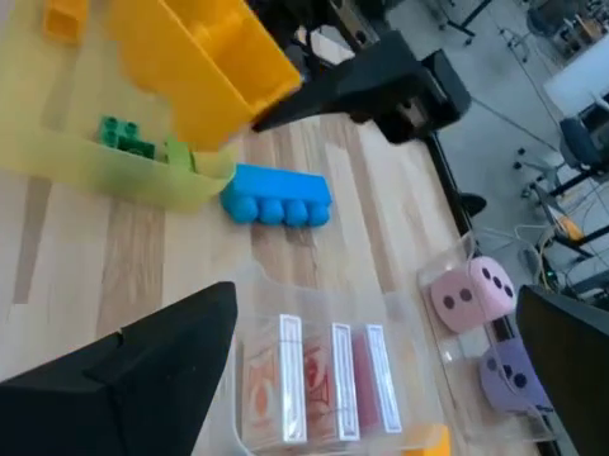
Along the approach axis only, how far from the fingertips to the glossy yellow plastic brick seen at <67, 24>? 13.1 in
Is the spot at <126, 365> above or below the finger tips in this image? below
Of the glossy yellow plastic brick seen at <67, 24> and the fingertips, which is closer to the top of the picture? the glossy yellow plastic brick seen at <67, 24>
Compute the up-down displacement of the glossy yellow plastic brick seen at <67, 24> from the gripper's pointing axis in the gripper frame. up 4.0 in
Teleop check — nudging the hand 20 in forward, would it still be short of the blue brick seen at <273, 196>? no
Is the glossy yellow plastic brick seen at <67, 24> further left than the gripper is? yes
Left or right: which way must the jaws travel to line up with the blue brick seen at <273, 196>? left
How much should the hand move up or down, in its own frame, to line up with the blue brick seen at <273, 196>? down 2.6 in
